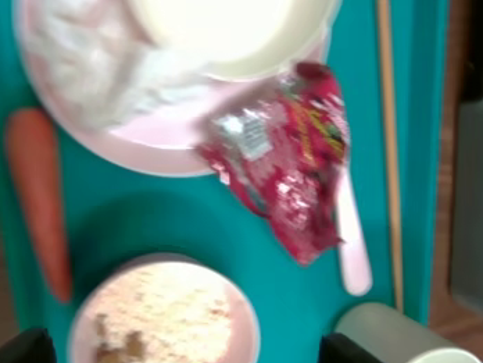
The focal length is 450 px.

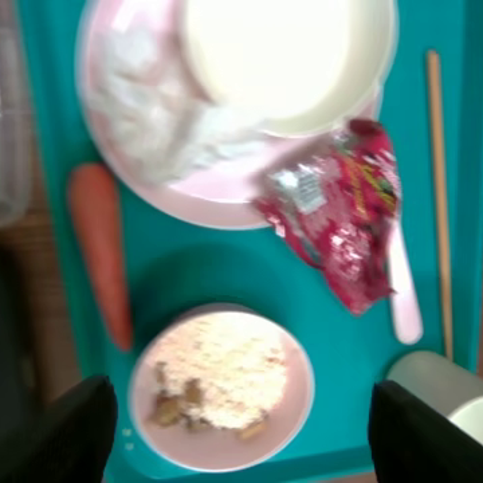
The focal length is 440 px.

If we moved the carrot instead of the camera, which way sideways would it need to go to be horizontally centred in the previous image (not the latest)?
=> right
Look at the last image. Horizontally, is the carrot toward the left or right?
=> left
